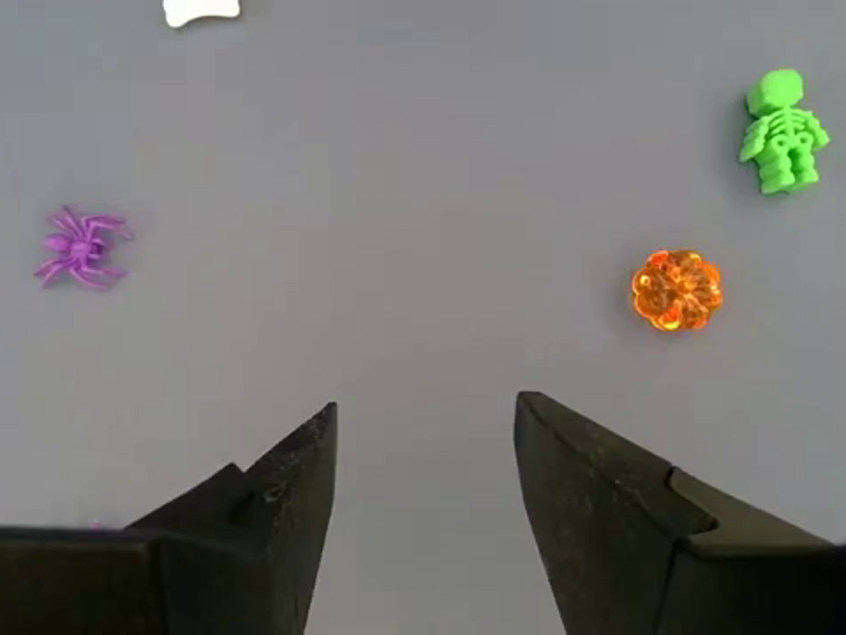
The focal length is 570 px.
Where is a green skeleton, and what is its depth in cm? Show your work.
Location: (785, 138)
Edges: (755, 87), (803, 187)
Apparent size = √((803 - 755)² + (187 - 87)²) = 111 px
Real size ≈ 3.3 cm
Distance = focal length × real size / apparent size = 570 × 3.3 / 111 = 16.9 cm
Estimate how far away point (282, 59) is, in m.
0.19
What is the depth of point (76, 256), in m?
0.18
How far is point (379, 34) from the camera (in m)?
0.19
